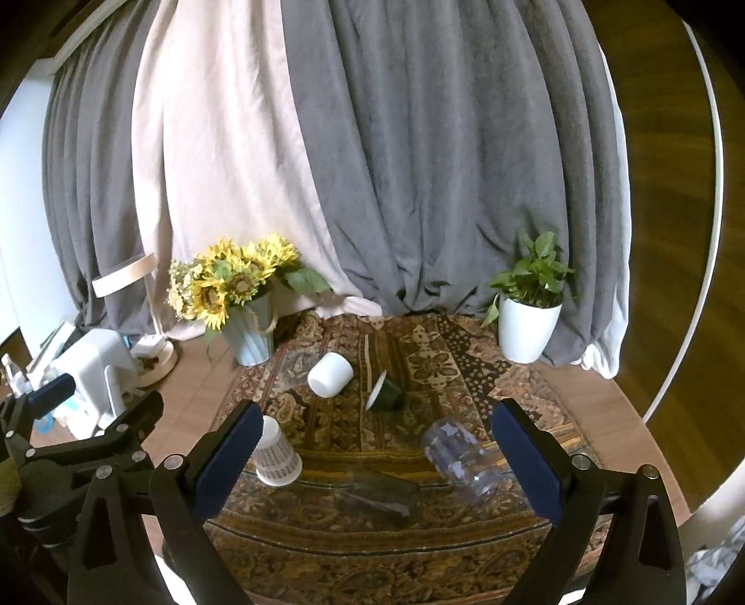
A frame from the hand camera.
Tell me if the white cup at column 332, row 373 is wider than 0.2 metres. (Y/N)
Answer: N
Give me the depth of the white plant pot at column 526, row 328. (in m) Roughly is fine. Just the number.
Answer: 0.52
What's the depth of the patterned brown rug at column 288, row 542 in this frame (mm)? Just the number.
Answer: 269
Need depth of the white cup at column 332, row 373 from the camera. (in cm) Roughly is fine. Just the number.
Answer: 50
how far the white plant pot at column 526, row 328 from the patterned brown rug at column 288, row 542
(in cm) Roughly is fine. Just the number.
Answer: 55
